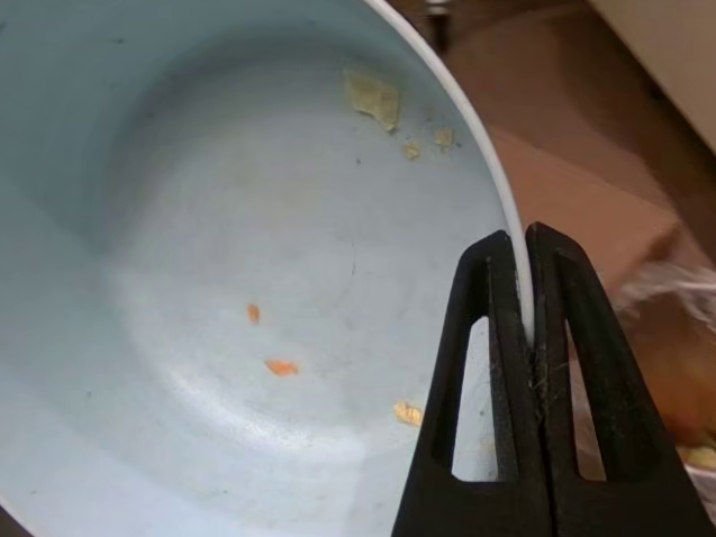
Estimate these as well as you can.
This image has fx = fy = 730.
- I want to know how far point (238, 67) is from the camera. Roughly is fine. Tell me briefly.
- Approximately 17 cm.
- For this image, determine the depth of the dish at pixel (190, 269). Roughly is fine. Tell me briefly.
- 19 cm.
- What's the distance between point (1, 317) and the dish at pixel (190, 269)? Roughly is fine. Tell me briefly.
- Looks like 4 cm.
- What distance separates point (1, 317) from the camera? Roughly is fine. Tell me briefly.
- Point (1, 317) sits about 17 cm away.
